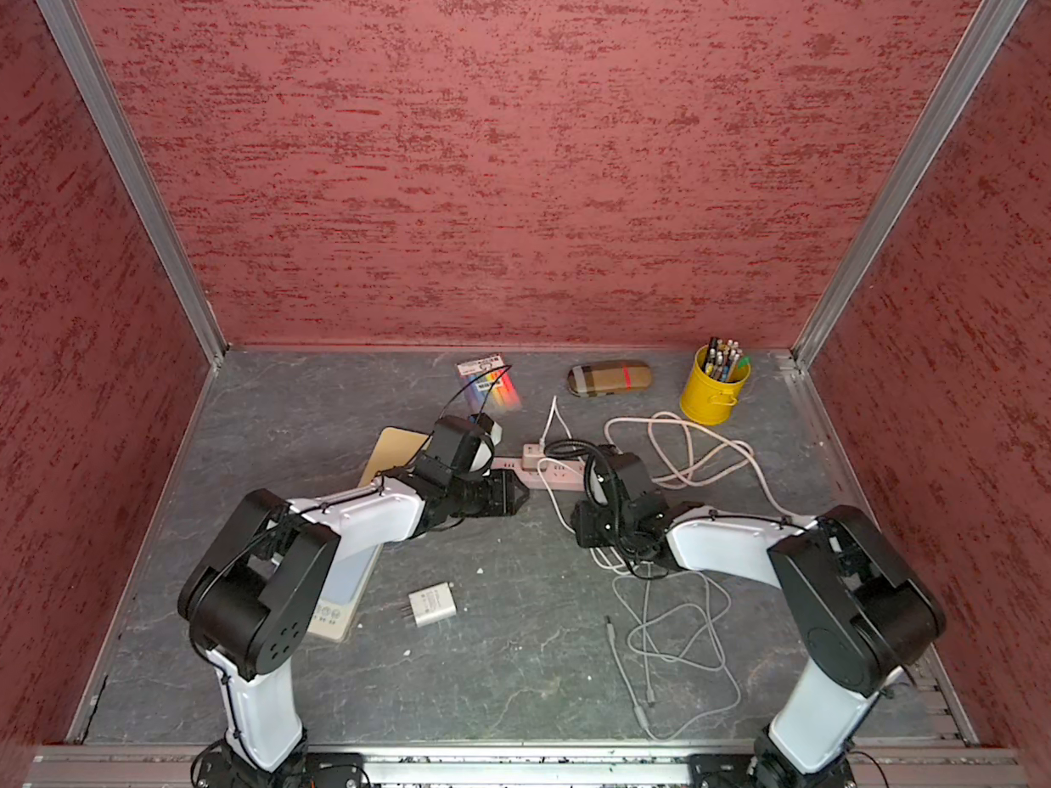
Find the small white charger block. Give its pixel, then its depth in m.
(433, 603), 0.882 m
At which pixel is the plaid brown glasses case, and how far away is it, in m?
(583, 379), 1.143 m
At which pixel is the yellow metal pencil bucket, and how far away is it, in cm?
(706, 399), 107.0 cm
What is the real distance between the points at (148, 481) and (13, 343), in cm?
36.5
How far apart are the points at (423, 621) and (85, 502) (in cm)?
50.4
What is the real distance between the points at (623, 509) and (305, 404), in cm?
64.9
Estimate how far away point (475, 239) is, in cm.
105.8
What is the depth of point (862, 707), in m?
0.553
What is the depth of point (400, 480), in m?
0.705
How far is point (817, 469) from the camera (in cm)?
106.8
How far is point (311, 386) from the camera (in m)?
1.176
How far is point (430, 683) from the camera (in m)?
0.837
